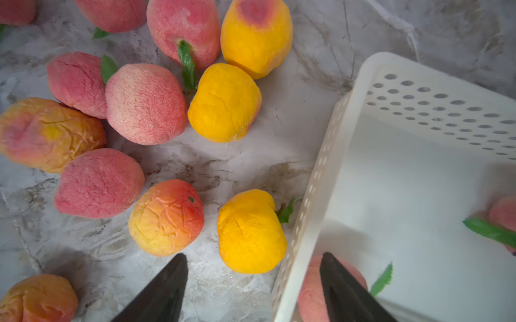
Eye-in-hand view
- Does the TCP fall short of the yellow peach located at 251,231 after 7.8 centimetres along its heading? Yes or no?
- No.
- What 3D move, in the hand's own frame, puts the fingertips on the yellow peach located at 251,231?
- 0.3 centimetres to the left, 2.9 centimetres down, 4.7 centimetres forward.
